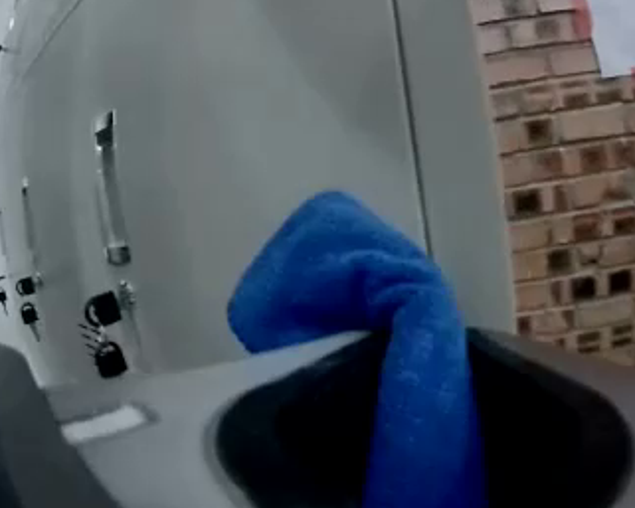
**Question:** What is the depth value of the spot at pixel (x=273, y=101)?
**Answer:** ~14.1 centimetres.

**Question:** I'd like the distance from the camera to the spot at pixel (x=246, y=58).
**Answer:** ~14.3 centimetres.

**Question:** How far from the camera would you say the spot at pixel (x=414, y=356) is?
**Answer:** ~9.2 centimetres.

**Question:** please estimate depth for the spot at pixel (x=584, y=91)
**Answer:** ~30.6 centimetres.

**Question:** How long would a straight line from the spot at pixel (x=246, y=58) to the spot at pixel (x=181, y=242) be?
**Answer:** ~11.8 centimetres.

**Question:** Along the viewing direction, how far away is the spot at pixel (x=550, y=220)?
**Answer:** ~40.1 centimetres.

